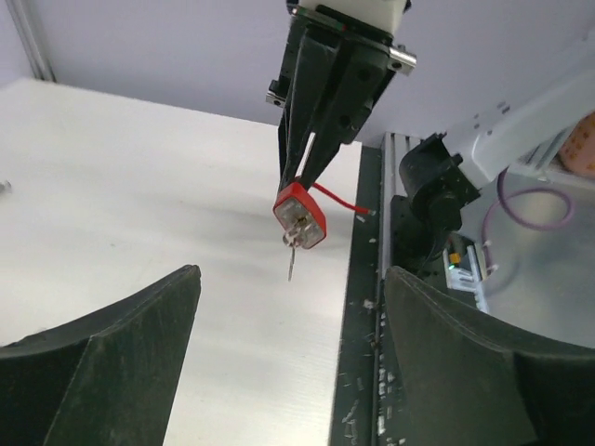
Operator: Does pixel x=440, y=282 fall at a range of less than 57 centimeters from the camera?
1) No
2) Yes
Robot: 2
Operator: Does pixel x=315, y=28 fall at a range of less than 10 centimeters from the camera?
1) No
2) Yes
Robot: 1
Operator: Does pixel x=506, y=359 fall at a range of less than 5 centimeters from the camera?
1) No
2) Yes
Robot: 1
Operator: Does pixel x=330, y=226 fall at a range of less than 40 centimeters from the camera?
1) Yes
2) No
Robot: 2
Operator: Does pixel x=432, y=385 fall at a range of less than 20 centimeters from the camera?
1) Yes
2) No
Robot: 1
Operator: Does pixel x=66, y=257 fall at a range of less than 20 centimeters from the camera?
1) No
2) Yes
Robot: 1
